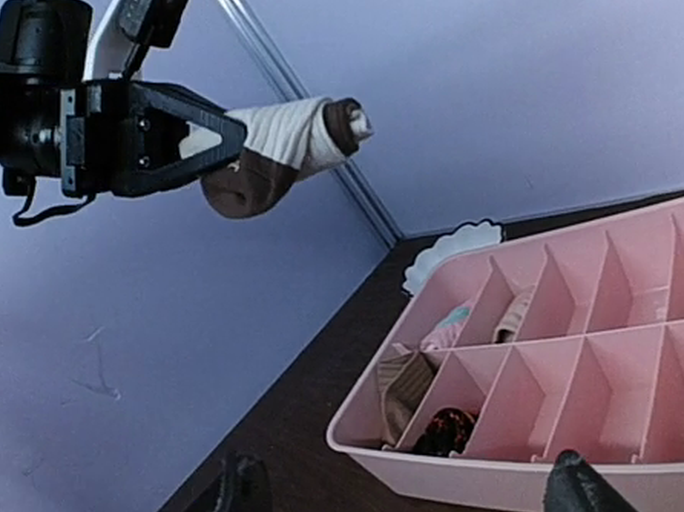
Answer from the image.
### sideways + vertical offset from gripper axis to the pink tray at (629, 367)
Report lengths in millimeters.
right by 163 / down by 154

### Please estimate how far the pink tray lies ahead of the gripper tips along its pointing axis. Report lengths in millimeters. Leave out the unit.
196

